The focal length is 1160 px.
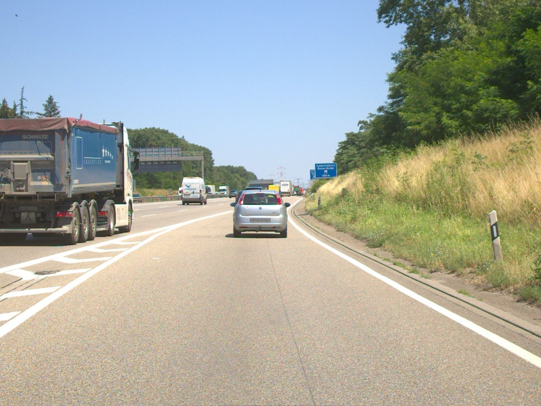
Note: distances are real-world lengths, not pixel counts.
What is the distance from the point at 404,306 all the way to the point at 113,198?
22.0 m

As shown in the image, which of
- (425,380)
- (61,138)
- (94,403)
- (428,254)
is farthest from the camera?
(61,138)

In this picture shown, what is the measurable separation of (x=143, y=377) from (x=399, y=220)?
873 inches

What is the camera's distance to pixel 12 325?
39.9ft

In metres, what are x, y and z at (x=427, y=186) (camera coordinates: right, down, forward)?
(4.91, -0.52, 36.41)

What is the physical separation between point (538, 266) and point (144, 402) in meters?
9.80

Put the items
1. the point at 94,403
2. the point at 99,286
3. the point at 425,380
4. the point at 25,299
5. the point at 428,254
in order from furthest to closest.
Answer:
the point at 428,254 > the point at 99,286 > the point at 25,299 > the point at 425,380 > the point at 94,403

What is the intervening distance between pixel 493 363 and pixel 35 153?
2058 centimetres

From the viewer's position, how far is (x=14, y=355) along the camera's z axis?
1006 cm

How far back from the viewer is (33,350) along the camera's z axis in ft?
34.1

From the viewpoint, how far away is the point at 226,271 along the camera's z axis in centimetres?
1945

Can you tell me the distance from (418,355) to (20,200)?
20.8 m

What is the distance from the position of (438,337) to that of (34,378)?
4277 millimetres

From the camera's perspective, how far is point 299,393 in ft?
27.7

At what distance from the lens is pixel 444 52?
188ft

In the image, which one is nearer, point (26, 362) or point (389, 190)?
point (26, 362)

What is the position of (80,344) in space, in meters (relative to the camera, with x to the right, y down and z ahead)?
(-1.78, 1.31, 10.90)

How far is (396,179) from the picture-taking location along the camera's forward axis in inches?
1764

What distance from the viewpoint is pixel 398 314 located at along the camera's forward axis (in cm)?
1327

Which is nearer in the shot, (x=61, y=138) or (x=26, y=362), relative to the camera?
(x=26, y=362)

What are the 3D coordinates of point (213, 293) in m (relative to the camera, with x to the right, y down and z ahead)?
(-0.77, 1.21, 15.66)

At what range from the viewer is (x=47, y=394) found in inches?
326

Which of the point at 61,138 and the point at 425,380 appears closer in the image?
the point at 425,380
